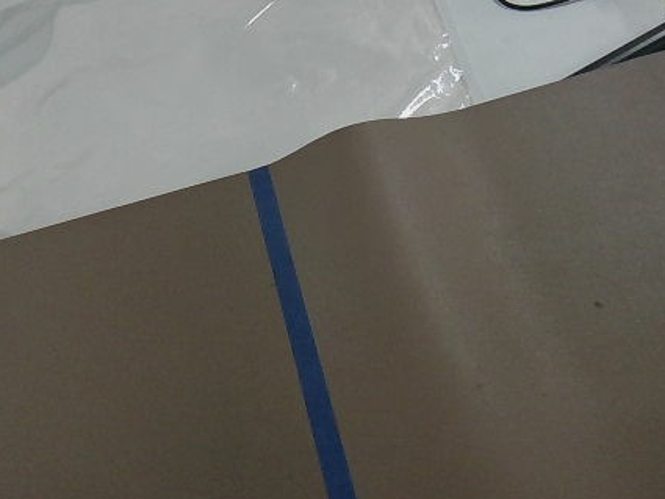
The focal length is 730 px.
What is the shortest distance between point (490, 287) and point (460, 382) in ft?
0.14

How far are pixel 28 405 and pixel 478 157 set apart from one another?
222mm

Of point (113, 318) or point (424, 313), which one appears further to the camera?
point (113, 318)

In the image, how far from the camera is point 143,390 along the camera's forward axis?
0.31 meters

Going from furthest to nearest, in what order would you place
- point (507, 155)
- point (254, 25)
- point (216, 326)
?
1. point (254, 25)
2. point (507, 155)
3. point (216, 326)

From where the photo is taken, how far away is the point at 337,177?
341 mm

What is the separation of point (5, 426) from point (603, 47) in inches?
16.97

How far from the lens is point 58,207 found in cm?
48.3

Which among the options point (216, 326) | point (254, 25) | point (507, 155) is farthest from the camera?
point (254, 25)

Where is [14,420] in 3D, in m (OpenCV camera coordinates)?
(-0.129, 0.069, 0.308)

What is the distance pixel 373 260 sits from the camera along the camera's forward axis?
1.046ft

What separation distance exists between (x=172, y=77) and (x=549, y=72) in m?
0.27

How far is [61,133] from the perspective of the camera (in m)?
0.51

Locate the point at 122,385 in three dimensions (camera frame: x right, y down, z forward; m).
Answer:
(-0.086, 0.056, 0.308)

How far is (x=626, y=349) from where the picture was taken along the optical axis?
0.932 feet

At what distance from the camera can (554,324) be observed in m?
0.29

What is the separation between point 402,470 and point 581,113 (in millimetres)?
187

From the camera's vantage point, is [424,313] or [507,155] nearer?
[424,313]

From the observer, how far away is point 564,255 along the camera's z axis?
307mm

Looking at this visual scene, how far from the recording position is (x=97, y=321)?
32.4 centimetres

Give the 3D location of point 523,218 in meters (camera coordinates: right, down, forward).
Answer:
(0.085, -0.014, 0.319)

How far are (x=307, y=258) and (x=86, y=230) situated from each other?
4.19 inches
